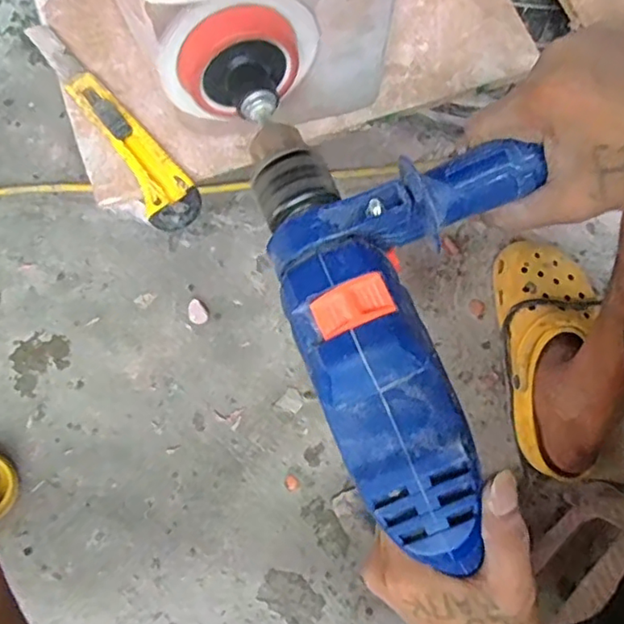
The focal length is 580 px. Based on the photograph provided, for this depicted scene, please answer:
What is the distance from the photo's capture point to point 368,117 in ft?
1.461

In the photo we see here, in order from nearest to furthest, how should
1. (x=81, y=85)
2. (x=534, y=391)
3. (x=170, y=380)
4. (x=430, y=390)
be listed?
1. (x=430, y=390)
2. (x=81, y=85)
3. (x=534, y=391)
4. (x=170, y=380)

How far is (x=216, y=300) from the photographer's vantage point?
2.284 ft

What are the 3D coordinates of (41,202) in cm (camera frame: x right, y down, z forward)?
(-33.3, -13.4, 72.5)

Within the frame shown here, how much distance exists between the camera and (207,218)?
71.6 cm

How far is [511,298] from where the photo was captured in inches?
25.88

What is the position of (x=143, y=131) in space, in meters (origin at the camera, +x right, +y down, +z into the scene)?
(-0.123, -0.132, 0.429)

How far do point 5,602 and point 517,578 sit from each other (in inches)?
17.72

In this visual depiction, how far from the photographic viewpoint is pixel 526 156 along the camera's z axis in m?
0.283

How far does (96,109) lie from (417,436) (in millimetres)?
337

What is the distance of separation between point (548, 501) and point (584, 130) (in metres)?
0.499

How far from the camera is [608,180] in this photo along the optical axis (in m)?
0.263

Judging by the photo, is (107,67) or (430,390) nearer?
(430,390)

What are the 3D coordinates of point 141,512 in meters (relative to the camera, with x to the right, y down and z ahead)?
(-0.188, 0.222, 0.643)

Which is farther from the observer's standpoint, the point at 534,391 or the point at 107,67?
the point at 534,391

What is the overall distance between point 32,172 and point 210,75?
49.2 cm

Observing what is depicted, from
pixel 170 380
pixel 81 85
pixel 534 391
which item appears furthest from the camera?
pixel 170 380

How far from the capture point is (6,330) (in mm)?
693

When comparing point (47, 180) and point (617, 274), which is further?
point (47, 180)

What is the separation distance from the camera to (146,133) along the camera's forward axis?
16.90 inches

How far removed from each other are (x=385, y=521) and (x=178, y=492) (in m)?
0.450

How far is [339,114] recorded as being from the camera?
1.452 ft

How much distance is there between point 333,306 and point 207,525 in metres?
0.456
